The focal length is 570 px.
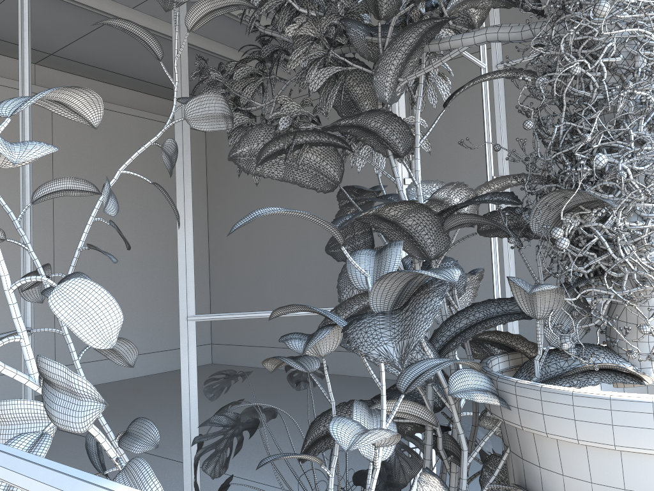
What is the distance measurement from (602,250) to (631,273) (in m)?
0.06

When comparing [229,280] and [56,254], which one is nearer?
[56,254]

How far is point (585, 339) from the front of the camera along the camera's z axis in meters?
5.64

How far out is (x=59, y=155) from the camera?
7.35 metres

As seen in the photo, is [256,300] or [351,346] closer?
[351,346]

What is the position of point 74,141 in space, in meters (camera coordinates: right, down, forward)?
(-3.35, -1.38, 7.52)

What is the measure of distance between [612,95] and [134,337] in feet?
26.0

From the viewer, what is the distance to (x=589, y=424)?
808mm

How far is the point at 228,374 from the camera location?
2100mm

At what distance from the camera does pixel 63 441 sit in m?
4.78

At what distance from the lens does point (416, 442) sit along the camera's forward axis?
147 centimetres

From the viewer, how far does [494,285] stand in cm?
263

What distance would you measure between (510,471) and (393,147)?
2.39ft

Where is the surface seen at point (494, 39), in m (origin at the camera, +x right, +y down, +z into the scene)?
(0.35, -0.43, 1.19)

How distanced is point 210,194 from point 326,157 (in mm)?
7967

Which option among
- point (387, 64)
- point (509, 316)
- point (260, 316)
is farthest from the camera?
point (260, 316)

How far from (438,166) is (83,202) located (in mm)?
4658

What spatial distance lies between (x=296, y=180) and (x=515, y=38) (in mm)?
653

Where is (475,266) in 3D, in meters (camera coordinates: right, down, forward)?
(1.67, 0.24, 6.37)

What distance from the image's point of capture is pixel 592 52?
100cm

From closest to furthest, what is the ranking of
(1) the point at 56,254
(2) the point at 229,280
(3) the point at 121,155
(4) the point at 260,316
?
(4) the point at 260,316 → (1) the point at 56,254 → (3) the point at 121,155 → (2) the point at 229,280

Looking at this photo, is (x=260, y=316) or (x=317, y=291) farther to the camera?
(x=317, y=291)

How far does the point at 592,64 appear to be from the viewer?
97 cm
